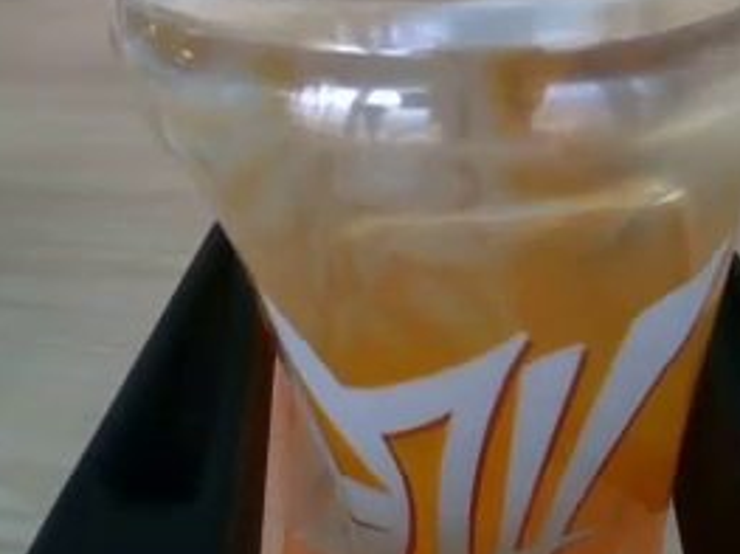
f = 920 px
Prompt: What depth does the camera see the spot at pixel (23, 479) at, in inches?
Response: 9.2 inches.

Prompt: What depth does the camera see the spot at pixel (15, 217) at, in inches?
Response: 13.4 inches.

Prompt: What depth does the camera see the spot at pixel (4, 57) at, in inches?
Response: 18.5 inches.

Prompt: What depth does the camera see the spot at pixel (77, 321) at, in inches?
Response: 11.2 inches.

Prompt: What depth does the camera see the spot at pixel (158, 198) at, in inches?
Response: 13.3 inches.

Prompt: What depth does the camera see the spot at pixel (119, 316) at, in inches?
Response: 11.2 inches.

